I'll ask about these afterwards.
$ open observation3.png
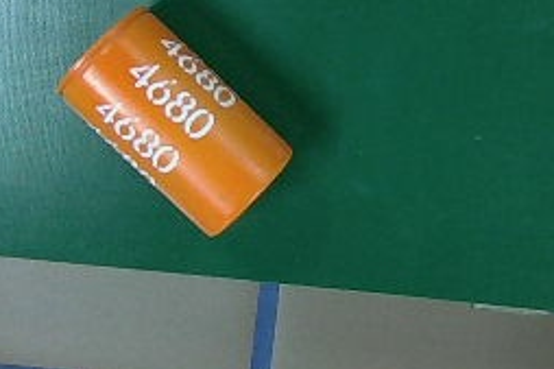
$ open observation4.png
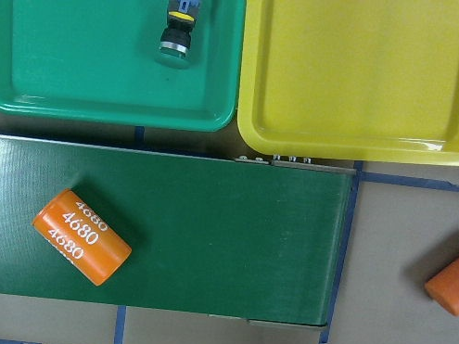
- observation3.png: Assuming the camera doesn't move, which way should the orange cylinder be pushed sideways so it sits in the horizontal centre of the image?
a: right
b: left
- a
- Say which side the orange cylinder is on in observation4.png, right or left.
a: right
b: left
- b
